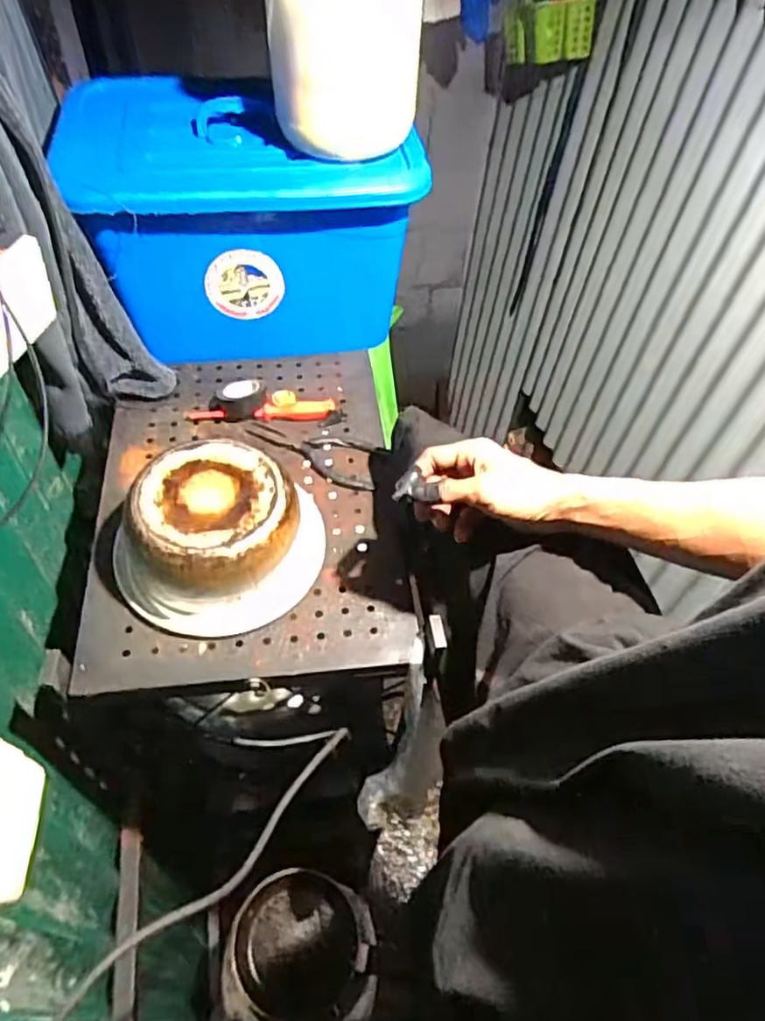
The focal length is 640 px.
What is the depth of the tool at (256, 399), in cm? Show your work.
Edges: (189, 412), (335, 412)
True span across the view ≈ 17.2 cm
Apparent span = 335 - 189 = 146 px
Distance = focal length × true span / apparent span = 640 × 17.2 / 146 = 75.4 cm
